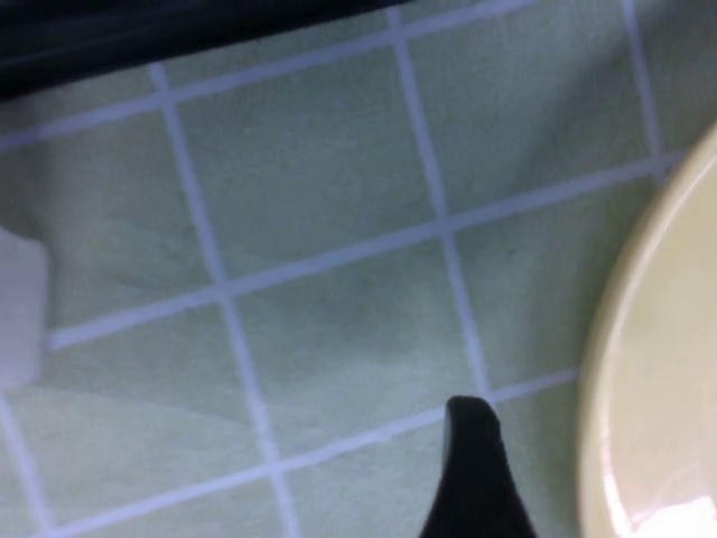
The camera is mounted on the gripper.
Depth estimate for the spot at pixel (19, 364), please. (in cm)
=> 13.5
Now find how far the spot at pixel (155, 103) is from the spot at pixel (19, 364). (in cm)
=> 5.8
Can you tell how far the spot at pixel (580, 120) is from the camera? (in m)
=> 0.144
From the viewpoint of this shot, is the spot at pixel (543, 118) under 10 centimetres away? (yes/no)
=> no
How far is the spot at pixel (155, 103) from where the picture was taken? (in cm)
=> 13.3
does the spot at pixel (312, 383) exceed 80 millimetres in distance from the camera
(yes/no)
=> yes
